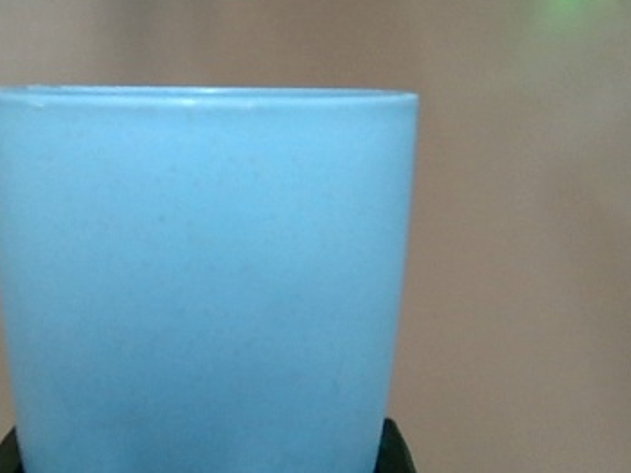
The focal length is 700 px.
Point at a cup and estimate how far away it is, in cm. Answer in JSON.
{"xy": [200, 241], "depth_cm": 10.8}
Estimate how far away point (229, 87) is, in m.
0.56
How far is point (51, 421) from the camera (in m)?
0.12
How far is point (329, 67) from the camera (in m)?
0.59
